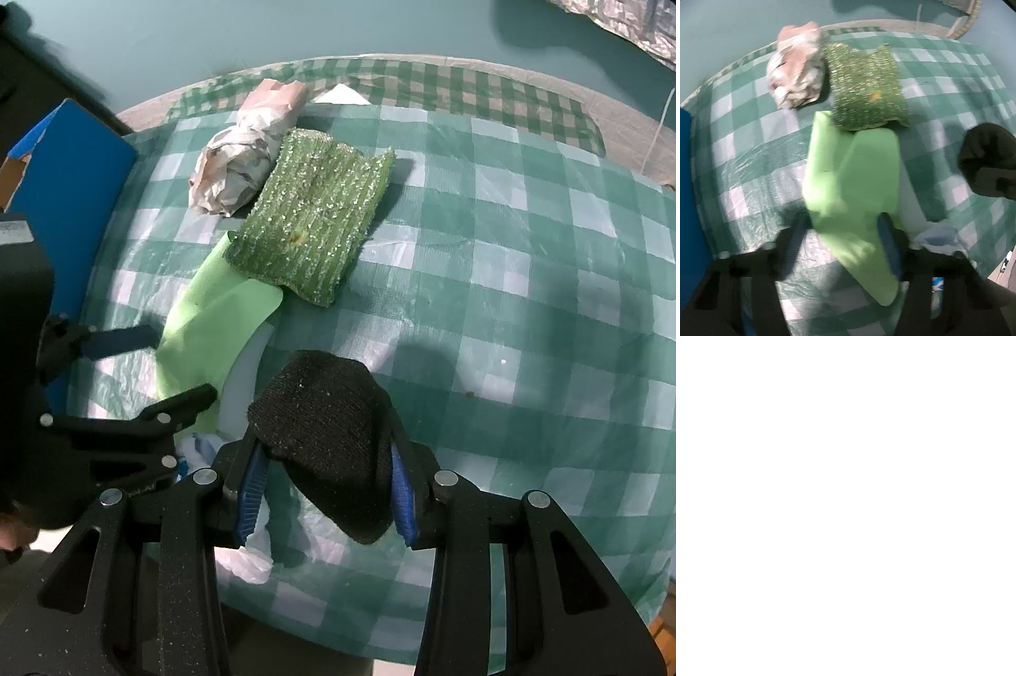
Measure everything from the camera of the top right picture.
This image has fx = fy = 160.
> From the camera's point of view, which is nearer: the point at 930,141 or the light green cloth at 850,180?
The light green cloth at 850,180, I think.
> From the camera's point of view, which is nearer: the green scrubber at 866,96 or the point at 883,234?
The point at 883,234, I think.
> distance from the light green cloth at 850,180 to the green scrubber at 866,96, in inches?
Looks like 3.0in.
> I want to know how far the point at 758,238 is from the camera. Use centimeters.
Depth: 11.5cm.
